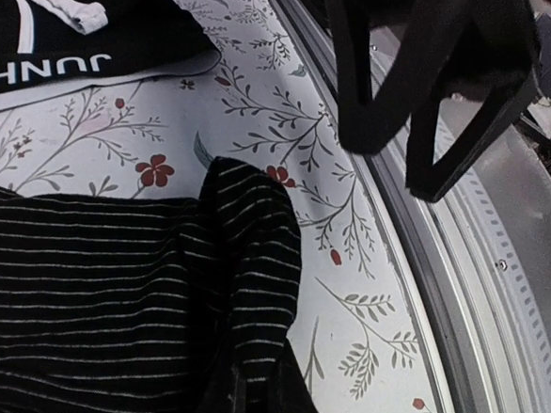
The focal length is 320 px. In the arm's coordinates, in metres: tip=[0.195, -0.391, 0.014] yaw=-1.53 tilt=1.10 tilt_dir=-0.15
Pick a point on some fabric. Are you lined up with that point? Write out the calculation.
Fabric: at (99, 309)
Spot straight below the gripper: (256, 351)
Offset right in the picture: about -0.052 m
Offset up in the picture: about 0.010 m
Picture right, in the arm's axes = (cos(yaw), sin(yaw)) = (cos(-1.53), sin(-1.53)) = (0.041, -0.999)
Picture up, in the arm's axes = (-sin(yaw), cos(yaw)) = (0.999, 0.041)
Move = offset right * picture right + offset up * picture up = -0.052 * (0.041, -0.999) + 0.010 * (0.999, 0.041) = (0.008, 0.052) m
Target = tip + move = (0.195, -0.391) + (0.008, 0.052) = (0.203, -0.339) m
Distance to move = sqrt(0.008^2 + 0.052^2) = 0.053 m
Lined up (within 0.02 m)? 0.053 >= 0.02, so no
